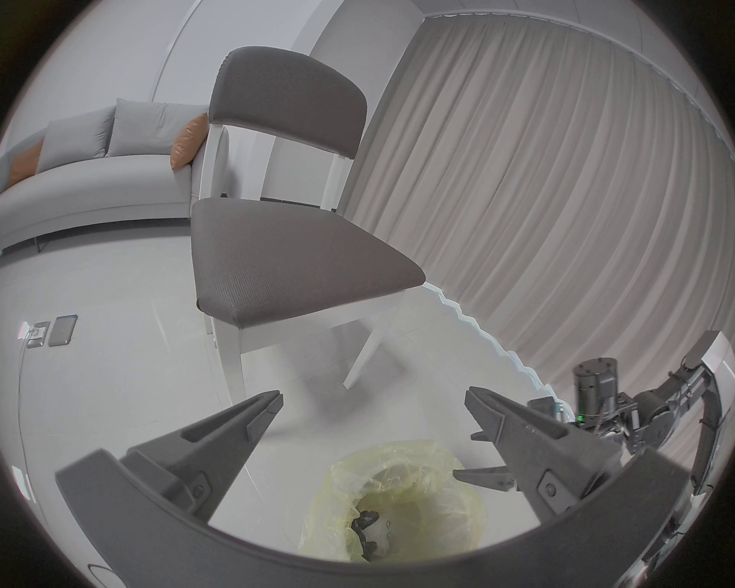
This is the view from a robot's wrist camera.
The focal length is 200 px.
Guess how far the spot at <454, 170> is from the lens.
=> 129 centimetres
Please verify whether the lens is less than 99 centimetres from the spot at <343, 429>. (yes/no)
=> yes
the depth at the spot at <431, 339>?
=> 100 centimetres
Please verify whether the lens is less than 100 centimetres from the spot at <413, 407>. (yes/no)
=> yes
